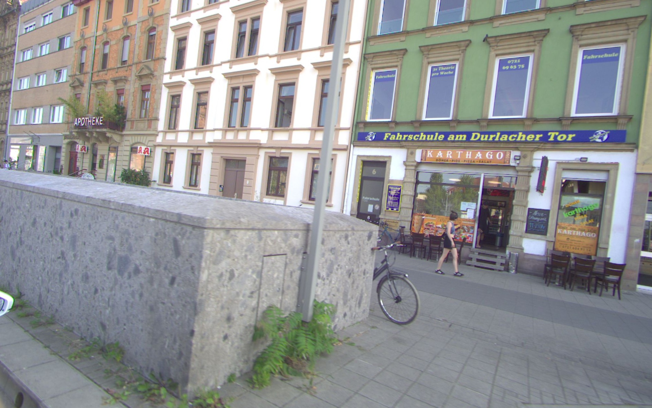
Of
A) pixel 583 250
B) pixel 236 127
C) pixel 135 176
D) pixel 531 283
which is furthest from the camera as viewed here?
pixel 135 176

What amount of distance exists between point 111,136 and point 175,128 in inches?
210

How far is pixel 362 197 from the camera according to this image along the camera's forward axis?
46.5 feet

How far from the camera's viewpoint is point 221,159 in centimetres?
1830

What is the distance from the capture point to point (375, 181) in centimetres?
1394

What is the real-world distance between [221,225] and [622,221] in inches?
467

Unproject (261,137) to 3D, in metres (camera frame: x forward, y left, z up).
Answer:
(16.93, 3.31, 3.67)

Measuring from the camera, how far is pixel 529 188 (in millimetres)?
10898

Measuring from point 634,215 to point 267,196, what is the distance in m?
13.9

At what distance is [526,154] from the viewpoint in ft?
35.9

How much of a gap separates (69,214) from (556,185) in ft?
40.2

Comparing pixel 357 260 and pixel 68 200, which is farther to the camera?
pixel 357 260

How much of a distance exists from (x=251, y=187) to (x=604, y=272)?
14215 mm

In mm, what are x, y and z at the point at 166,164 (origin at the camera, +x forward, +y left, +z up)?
(21212, 10219, 2964)

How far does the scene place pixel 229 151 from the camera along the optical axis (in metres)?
17.9

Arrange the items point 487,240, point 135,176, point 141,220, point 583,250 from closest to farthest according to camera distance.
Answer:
point 141,220, point 583,250, point 487,240, point 135,176

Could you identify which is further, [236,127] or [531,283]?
[236,127]

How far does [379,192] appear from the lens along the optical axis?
546 inches

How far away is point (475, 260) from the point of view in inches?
442

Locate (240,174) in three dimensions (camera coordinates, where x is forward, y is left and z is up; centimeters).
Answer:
(1790, 466, 200)

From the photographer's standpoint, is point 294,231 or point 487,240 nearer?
point 294,231

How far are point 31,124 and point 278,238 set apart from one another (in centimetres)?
4164

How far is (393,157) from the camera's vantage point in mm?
13394
